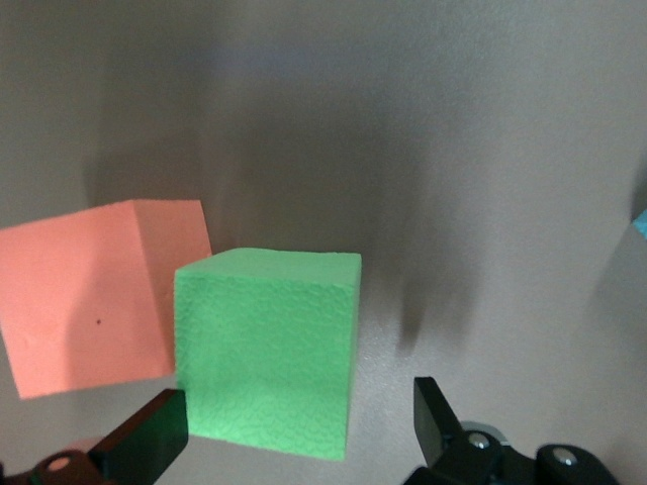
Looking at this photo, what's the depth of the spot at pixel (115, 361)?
0.132 metres.
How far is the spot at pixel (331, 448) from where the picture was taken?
0.127 metres.
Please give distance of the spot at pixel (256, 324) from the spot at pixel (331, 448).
0.047 metres.
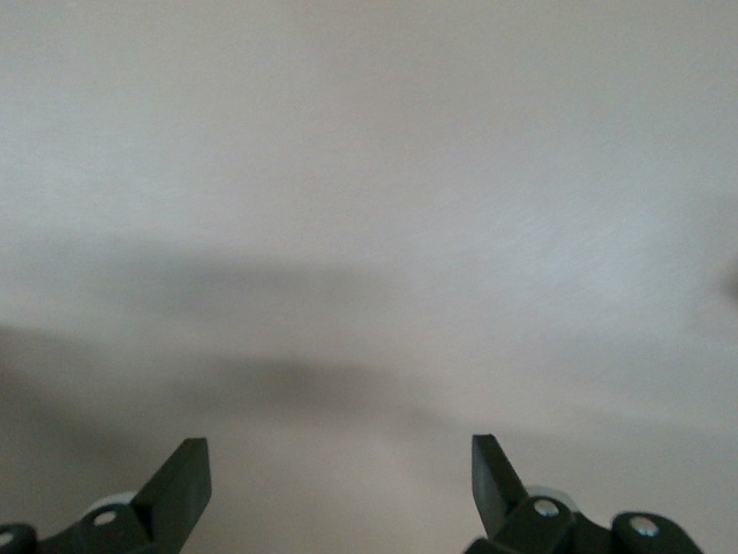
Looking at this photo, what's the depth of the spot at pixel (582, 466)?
0.271 metres.
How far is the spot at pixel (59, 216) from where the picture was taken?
0.273 metres.
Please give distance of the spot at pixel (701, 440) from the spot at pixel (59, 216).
0.416 metres.
